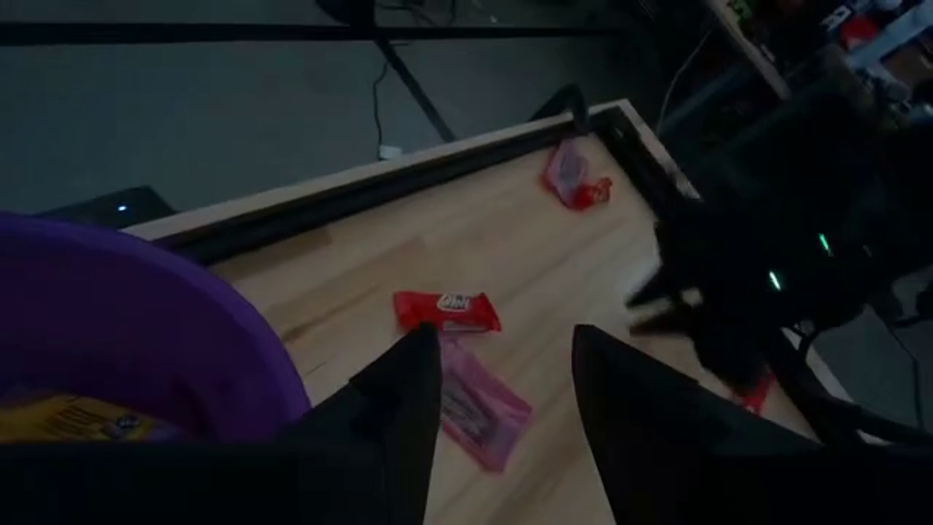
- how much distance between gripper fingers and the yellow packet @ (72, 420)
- 0.201 m.
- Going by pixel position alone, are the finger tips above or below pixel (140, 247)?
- Below.
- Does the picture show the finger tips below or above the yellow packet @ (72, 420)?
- Above.
